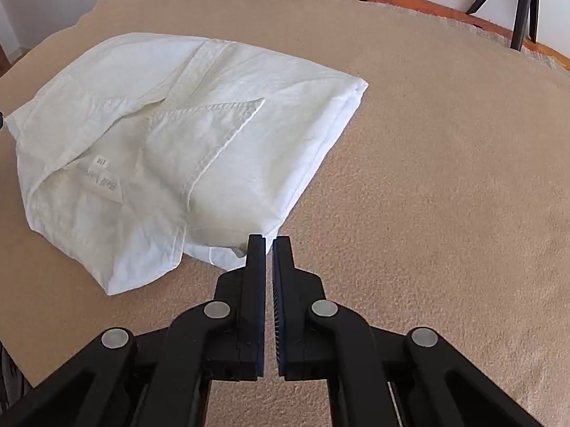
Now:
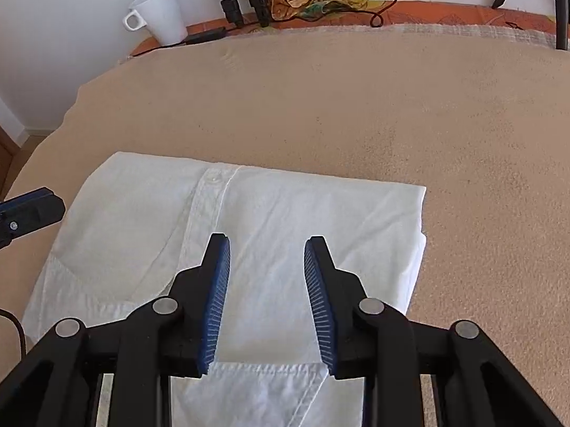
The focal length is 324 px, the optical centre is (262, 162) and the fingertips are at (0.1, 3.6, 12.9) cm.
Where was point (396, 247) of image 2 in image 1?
[335, 87]
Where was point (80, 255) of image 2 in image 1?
[90, 74]
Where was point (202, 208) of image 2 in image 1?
[205, 53]
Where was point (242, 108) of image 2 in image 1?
[243, 24]
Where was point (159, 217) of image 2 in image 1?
[169, 57]
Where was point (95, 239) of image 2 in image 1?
[107, 66]
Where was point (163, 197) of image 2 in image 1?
[175, 46]
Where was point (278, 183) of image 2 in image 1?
[261, 50]
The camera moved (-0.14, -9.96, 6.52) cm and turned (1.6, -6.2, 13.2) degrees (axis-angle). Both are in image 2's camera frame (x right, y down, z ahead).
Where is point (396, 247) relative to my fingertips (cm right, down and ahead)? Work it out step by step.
Same point in image 1: (335, 87)
Lens distortion: too large to triangulate
Depth ≈ 17.5 cm
Right of the camera ≈ 7.9 cm
Down from the camera ≈ 5.1 cm
Offset = (right, down, depth) − fingertips = (7.9, 5.1, 17.5) − (0.1, 3.6, 12.9) = (7.8, 1.5, 4.6) cm
Would the fingertips close on that exact spot? no
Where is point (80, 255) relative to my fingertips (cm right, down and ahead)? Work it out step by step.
Same point in image 1: (90, 74)
Lens distortion: too large to triangulate
Depth ≈ 24.4 cm
Right of the camera ≈ -16.0 cm
Down from the camera ≈ 8.2 cm
Offset = (right, down, depth) − fingertips = (-16.0, 8.2, 24.4) − (0.1, 3.6, 12.9) = (-16.1, 4.6, 11.5) cm
Would the fingertips close on that exact spot? no
